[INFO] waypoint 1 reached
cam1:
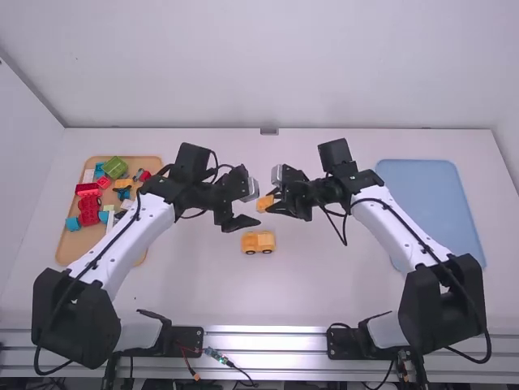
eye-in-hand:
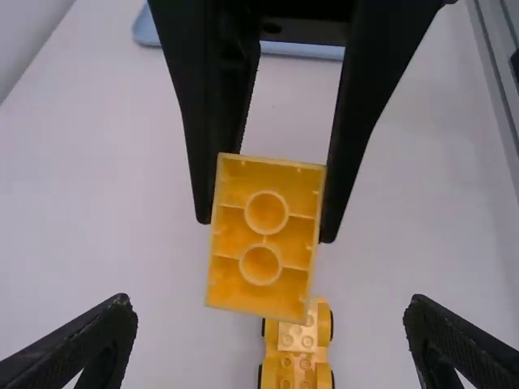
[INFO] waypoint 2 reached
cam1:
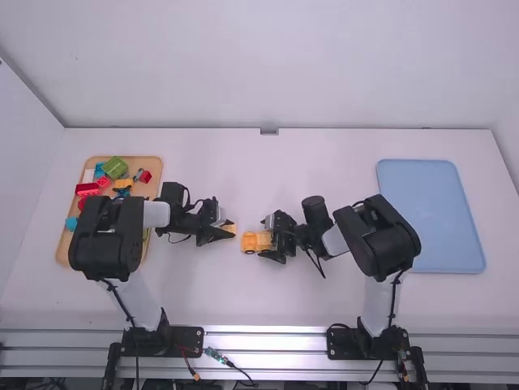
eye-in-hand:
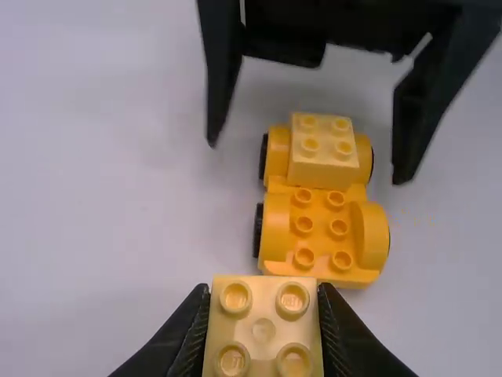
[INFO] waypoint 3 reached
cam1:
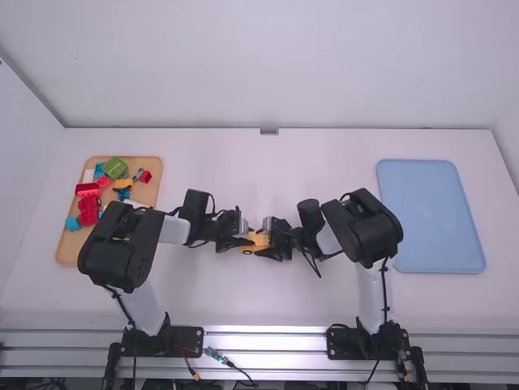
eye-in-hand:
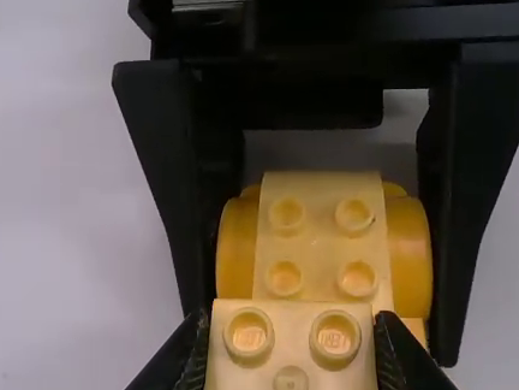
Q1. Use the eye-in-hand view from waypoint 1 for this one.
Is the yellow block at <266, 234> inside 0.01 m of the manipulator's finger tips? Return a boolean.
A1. false

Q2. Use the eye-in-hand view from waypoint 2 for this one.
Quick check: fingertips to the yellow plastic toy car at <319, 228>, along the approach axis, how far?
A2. Around 0.05 m forward.

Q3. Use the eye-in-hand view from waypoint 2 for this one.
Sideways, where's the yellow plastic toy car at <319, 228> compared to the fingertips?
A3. Best guess: 0.03 m right.

